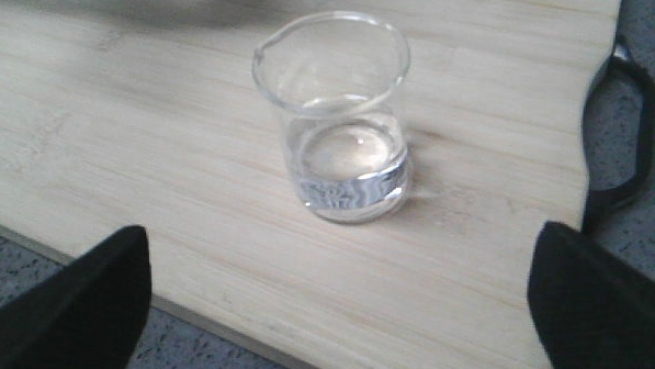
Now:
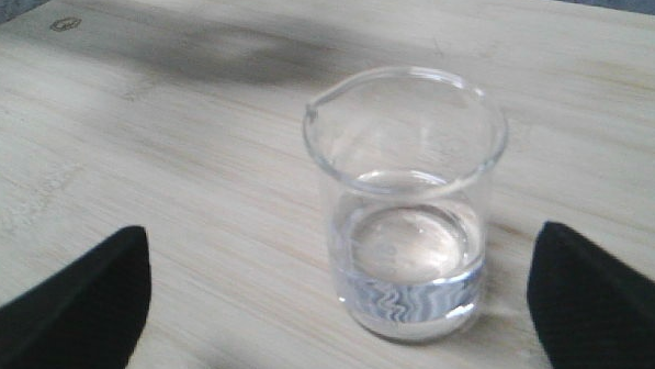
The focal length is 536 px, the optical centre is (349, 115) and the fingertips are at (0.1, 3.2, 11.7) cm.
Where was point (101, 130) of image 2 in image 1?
[81, 79]
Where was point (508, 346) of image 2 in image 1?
[427, 218]
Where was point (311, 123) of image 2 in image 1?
[259, 64]
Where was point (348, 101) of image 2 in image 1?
[288, 44]
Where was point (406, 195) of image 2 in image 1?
[339, 112]
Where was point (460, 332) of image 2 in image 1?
[391, 212]
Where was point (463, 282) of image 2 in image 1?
[388, 174]
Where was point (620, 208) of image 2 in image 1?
[522, 110]
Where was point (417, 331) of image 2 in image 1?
[358, 214]
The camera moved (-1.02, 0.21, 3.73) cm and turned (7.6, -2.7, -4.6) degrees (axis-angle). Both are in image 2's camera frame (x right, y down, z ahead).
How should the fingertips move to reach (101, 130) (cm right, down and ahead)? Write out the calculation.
Match in image 1: (81, 79)
Lens distortion: small, but the shift is too small to rely on once the turn is undone
Depth by eye: about 24.4 cm
Right of the camera = (x - centre x) * depth / focal length = (101 - 349) * 24.4 / 536 = -11.3 cm
Down from the camera = (y - centre y) * depth / focal length = (130 - 115) * 24.4 / 536 = 0.7 cm
Offset = (right, down, depth) - fingertips = (-11.3, 0.7, 24.4) - (0.1, 3.2, 11.7) = (-11.4, -2.5, 12.7) cm
Would the fingertips close on that exact spot? no
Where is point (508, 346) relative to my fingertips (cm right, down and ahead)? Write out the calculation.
Match in image 1: (427, 218)
Lens distortion: small
Corrected for the turn = (427, 218) rotated by (-7.6, 2.7, 4.6) degrees = (444, 303)
Disparity in x = 444 - 508 = -64 px
Pixels from centre = 444 - 349 = 95 px
Depth = (focal length * move right - pixels from centre * move ahead) / disparity = (536 * (-1.02) - 95 * 3.73) / (-64) = (-546.72 - 354.35) / (-64) = -901.07 / (-64) = 14.1 cm
Right of the camera = (x - centre x) * depth / focal length = (508 - 349) * 14.1 / 536 = 4.2 cm
Down from the camera = (y - centre y) * depth / focal length = (346 - 115) * 14.1 / 536 = 6.1 cm
Offset = (right, down, depth) - fingertips = (4.2, 6.1, 14.1) - (0.1, 3.2, 11.7) = (4.1, 2.9, 2.4) cm
Would the fingertips close on that exact spot? no
